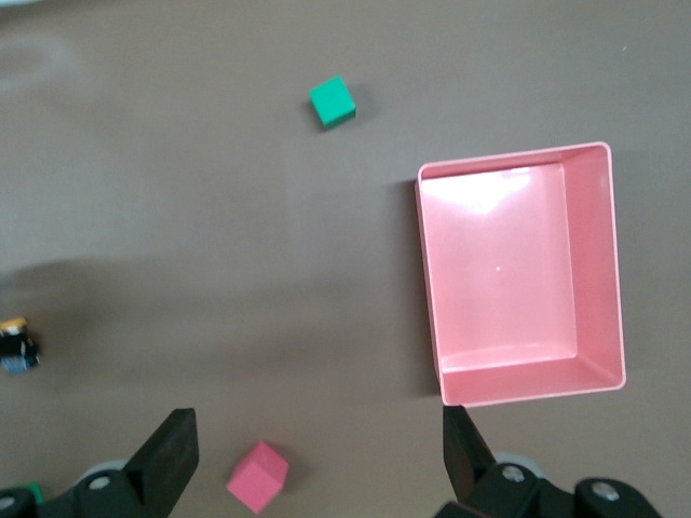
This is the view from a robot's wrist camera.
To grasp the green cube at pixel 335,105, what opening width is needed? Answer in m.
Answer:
0.052
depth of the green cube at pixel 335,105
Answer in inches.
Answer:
22.7
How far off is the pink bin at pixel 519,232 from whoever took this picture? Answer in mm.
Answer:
625
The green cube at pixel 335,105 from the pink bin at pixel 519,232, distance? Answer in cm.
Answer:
32.9
